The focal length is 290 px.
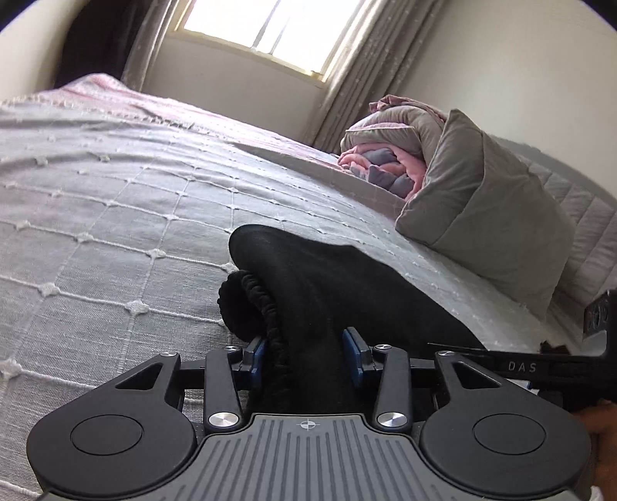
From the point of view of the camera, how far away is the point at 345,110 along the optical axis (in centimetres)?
202.1

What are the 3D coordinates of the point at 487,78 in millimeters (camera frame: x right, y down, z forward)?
(1195, -1260, 1357)

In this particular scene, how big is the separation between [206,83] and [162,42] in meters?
0.489

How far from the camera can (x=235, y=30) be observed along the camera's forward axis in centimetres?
149.8

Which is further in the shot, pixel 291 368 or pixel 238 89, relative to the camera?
pixel 238 89

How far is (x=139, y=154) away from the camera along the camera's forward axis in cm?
38.5

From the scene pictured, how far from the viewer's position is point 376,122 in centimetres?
104.9

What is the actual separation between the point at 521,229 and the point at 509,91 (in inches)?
53.26

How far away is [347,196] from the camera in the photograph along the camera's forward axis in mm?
722

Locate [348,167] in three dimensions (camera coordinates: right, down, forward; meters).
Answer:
(0.148, -0.383, 1.087)

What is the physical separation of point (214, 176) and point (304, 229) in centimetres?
17.7

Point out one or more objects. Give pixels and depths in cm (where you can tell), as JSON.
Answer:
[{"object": "bed", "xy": [115, 215], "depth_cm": 23.4}, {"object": "gathered waistband", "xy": [265, 308], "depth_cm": 14.3}, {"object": "black pants", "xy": [327, 293]}]

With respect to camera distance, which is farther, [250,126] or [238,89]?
[238,89]

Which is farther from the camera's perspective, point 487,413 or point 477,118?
point 477,118

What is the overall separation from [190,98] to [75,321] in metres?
2.060

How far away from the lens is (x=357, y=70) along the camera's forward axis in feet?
5.999

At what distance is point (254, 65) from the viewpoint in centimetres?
167.2

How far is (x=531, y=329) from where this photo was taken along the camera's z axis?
0.565 meters
